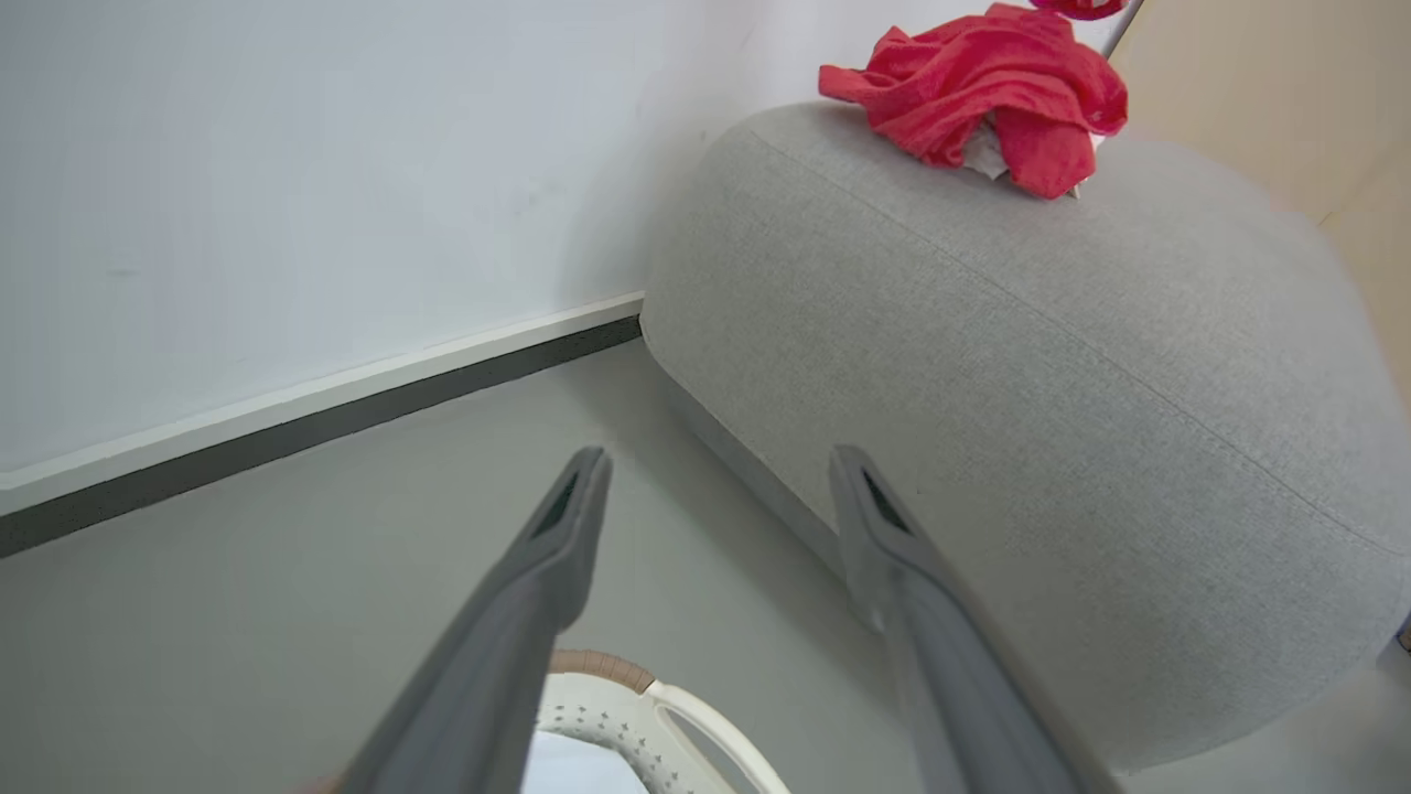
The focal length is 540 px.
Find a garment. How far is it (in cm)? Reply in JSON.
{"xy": [1001, 62], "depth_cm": 32.7}
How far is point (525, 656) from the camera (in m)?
0.07
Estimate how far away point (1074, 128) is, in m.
0.33
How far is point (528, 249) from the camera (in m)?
0.52
